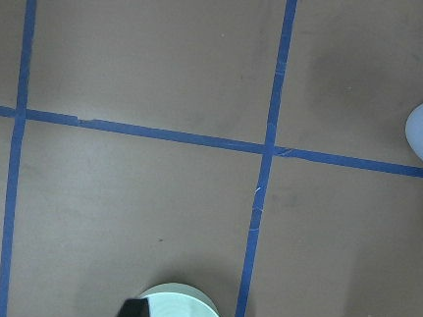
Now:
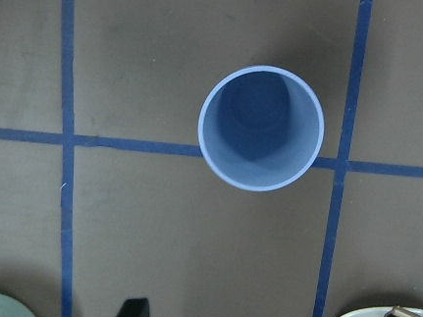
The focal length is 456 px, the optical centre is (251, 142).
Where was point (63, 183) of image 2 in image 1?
[257, 187]
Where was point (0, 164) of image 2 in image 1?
[206, 168]
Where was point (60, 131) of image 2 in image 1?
[262, 142]
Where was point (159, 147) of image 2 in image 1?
[343, 161]
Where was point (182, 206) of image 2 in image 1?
[355, 213]
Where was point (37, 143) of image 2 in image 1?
[241, 152]
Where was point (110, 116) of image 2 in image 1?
[306, 132]
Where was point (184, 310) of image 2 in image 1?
[345, 307]
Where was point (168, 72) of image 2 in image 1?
[359, 98]
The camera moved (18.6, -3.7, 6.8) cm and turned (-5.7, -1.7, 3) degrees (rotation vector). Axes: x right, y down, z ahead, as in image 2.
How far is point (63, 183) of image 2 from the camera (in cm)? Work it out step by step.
Same point in image 1: (257, 187)
Lens distortion: small
With the camera's turn undone = (257, 187) rotated by (5.7, 1.7, -3) degrees = (272, 141)
Parallax in x = 272 - 63 = 209 px
Pixels from centre = 272 - 251 = 21 px
Depth = (focal length * move right - pixels from centre * move ahead) / parallax = (456 * 18.6 - 21 * 6.8) / 209 = (8481.6 - 142.8) / 209 = 8338.8 / 209 = 39.9 cm
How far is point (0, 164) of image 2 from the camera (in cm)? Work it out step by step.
Same point in image 1: (206, 168)
Lens distortion: small
With the camera's turn undone = (206, 168) rotated by (5.7, 1.7, -3) degrees = (220, 125)
Parallax in x = 220 - 0 = 220 px
Pixels from centre = 220 - 251 = -31 px
Depth = (focal length * move right - pixels from centre * move ahead) / parallax = (456 * 18.6 - (-31) * 6.8) / 220 = (8481.6 - (-210.8)) / 220 = 8692.4 / 220 = 39.5 cm
